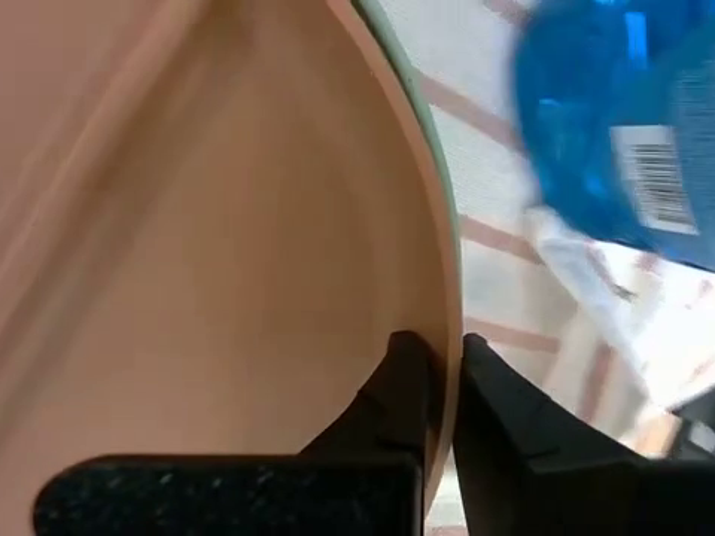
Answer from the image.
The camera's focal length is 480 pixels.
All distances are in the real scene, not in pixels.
the point at [475, 459] → the point at [478, 201] length: 0.103 m.
range to the point at [163, 97]: 0.114 m.
the point at [475, 459] depth estimate: 0.071 m.
closer to viewer the point at [316, 213] vs the point at [568, 185]: The point at [316, 213].
shallower of the point at [514, 390] and the point at [478, 201]: The point at [514, 390].
